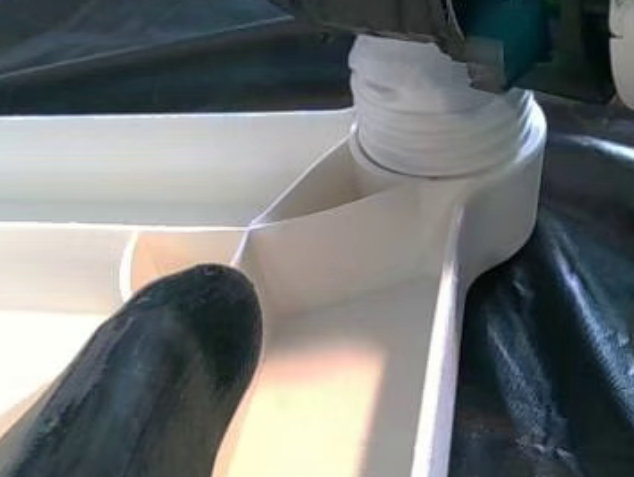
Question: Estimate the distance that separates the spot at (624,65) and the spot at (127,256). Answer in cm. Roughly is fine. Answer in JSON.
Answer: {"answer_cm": 12}

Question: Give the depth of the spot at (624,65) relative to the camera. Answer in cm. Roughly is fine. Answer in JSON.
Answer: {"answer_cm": 12}

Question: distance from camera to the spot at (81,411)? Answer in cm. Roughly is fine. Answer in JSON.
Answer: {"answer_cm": 7}

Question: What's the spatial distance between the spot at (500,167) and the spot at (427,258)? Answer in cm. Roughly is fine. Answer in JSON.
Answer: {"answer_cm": 3}

